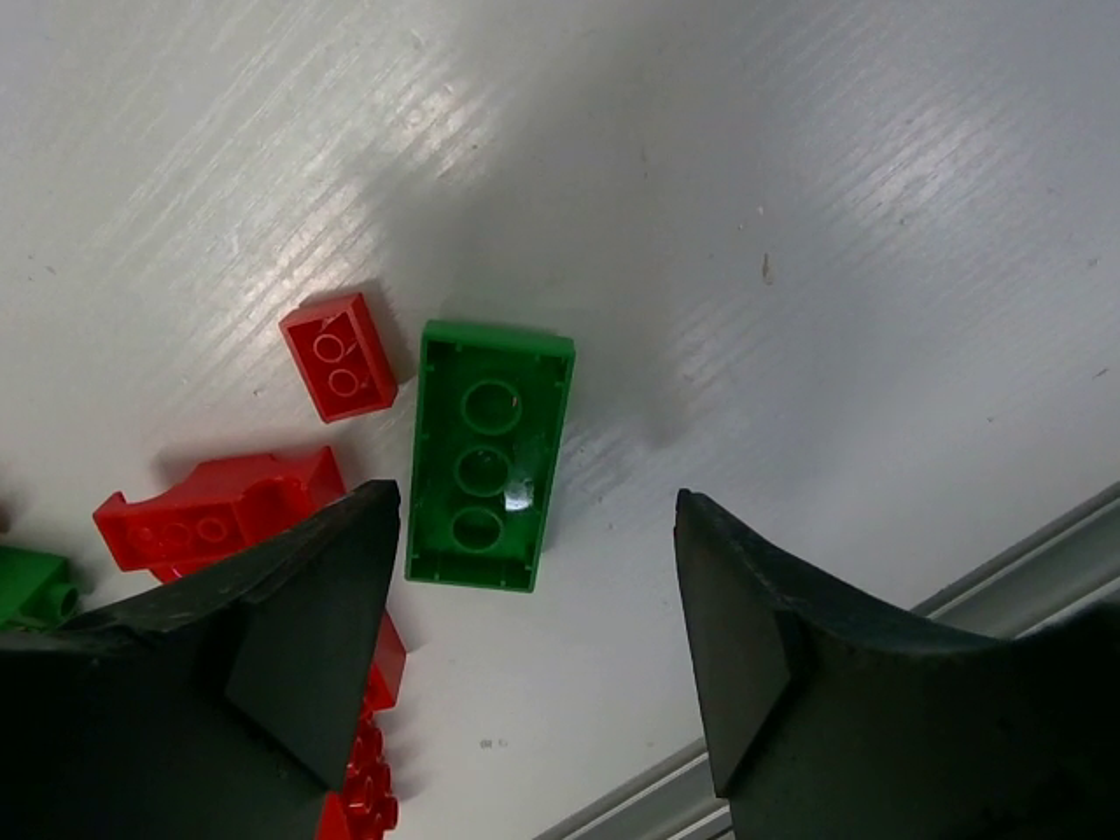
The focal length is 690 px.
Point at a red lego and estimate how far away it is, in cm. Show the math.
Position in the image: (333, 340)
Edge pixels: (318, 304), (362, 413)
Size in the image = sqrt((362 - 318)^2 + (413 - 304)^2) = 118 px
Real size: about 2.4 cm
Distance from the camera = focal length * real size / size in the image = 690 * 2.4 / 118 = 14.0 cm
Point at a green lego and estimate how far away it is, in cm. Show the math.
Position in the image: (496, 384)
Edge pixels: (414, 449), (555, 463)
Size in the image = sqrt((555 - 414)^2 + (463 - 449)^2) = 142 px
Real size: about 3.1 cm
Distance from the camera = focal length * real size / size in the image = 690 * 3.1 / 142 = 15.1 cm
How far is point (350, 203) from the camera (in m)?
0.139
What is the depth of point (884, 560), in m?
0.185
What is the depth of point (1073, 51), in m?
0.131
